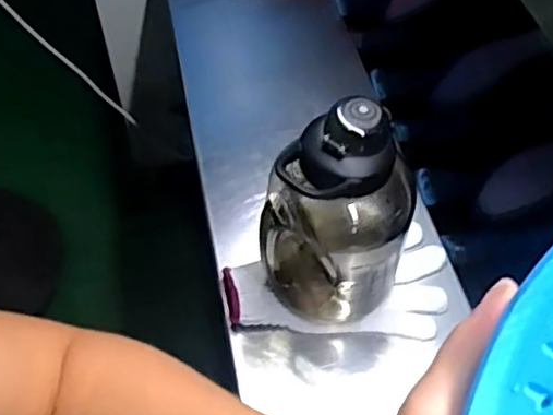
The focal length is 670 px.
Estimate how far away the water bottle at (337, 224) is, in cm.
57.9
